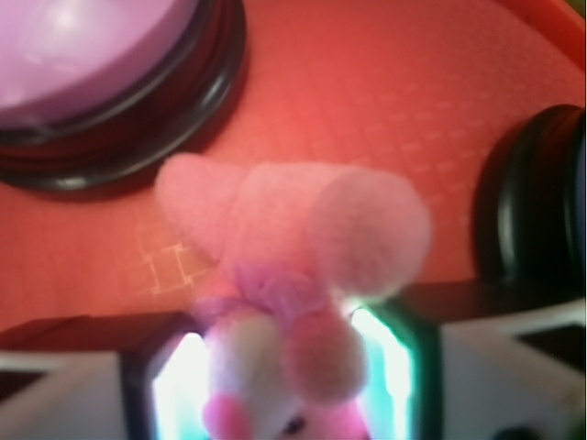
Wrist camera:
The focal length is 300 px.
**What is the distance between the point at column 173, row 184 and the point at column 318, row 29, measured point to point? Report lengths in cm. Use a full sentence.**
The Euclidean distance from the point at column 173, row 184 to the point at column 318, row 29 measures 6.8 centimetres.

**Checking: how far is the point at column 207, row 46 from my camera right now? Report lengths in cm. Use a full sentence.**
The distance between the camera and the point at column 207, row 46 comes out to 7.1 centimetres.

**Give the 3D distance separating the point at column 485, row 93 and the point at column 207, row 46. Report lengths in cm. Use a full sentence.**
The straight-line distance between the point at column 485, row 93 and the point at column 207, row 46 is 8.9 centimetres.

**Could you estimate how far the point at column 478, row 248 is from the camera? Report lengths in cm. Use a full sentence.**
In camera coordinates, the point at column 478, row 248 has a depth of 8.3 centimetres.

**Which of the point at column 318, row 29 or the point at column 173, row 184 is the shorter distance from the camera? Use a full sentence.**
Of the point at column 318, row 29 and the point at column 173, row 184, the camera is closer to the point at column 173, row 184.

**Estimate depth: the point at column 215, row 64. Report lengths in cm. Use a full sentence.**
The depth of the point at column 215, row 64 is 7.6 centimetres.

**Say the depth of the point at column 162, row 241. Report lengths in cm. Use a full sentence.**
From where the picture was taken, the point at column 162, row 241 is about 7.8 centimetres away.

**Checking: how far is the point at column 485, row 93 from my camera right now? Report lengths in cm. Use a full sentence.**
The camera is separated from the point at column 485, row 93 by 9.5 centimetres.

